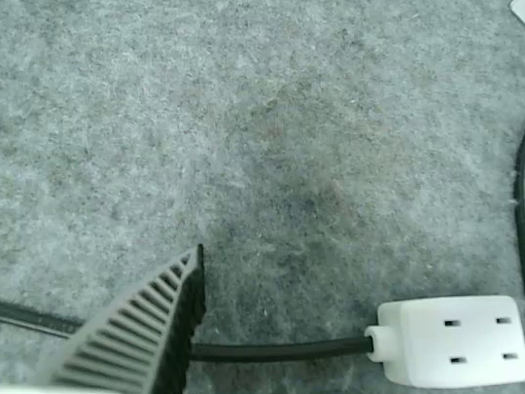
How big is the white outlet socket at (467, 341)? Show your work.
Physical size ~ 5.6 cm
Opposite edges: (373, 348), (524, 337)
Apparent size = sqrt((524 - 373)**2 + (348 - 337)**2) = 151 px
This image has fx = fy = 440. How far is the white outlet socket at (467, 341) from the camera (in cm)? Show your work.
Distance = focal length * physical size / apparent size = 440 * 5.6 / 151 = 16.3 cm
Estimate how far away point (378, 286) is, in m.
0.170
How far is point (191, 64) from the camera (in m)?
0.180
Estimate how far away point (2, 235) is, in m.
0.144
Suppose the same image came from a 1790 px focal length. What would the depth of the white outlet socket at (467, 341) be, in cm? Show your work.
Distance = focal length * physical size / apparent size = 1790 * 5.6 / 151 = 66.4 cm
